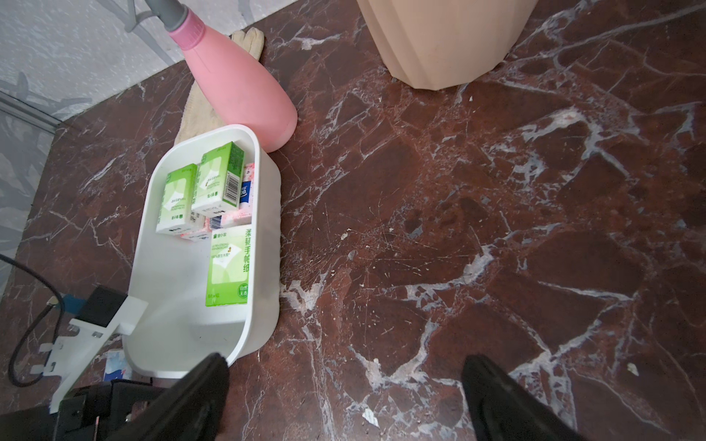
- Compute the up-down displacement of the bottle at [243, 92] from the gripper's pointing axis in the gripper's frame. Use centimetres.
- Up by 8.5 centimetres.
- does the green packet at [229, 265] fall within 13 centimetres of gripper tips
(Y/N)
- N.
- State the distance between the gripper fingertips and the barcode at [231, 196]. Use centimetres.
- About 24.0 centimetres.
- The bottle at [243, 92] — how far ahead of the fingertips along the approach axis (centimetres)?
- About 24.1 centimetres.
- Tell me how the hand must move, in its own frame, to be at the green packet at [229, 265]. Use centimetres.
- Left by 11.5 centimetres, down by 5.6 centimetres, forward by 13.6 centimetres.
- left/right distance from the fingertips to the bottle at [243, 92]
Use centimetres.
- Left by 11.4 centimetres.
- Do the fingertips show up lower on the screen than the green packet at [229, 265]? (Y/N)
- Y.
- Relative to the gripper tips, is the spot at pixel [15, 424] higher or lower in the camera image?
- Lower.
